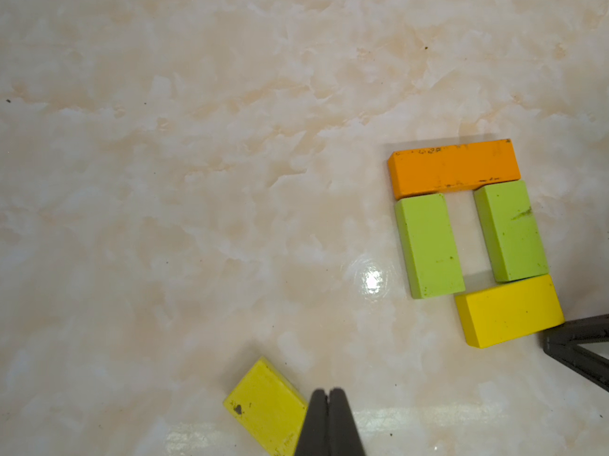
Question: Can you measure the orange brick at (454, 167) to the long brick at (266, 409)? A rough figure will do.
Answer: 18 centimeters.

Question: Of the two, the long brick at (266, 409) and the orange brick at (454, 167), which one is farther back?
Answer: The orange brick.

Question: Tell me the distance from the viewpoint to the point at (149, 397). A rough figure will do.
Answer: 18 centimeters.

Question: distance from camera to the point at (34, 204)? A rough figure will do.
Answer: 20 centimeters.

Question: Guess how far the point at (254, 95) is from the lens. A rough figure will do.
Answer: 22 centimeters.

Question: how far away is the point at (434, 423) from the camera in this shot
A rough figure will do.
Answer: 18 centimeters.

